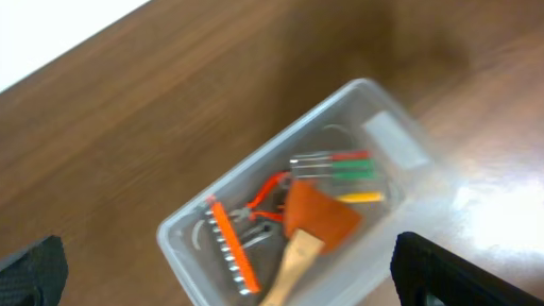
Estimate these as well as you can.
(1) Which direction and how far sideways to align the fingertips with the container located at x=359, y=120?
Options: right: 175 mm | left: 175 mm
Solution: right: 175 mm
(2) What's the remaining forward stroke to the container?
Options: 46 mm | 91 mm | 360 mm | 181 mm
Solution: 360 mm
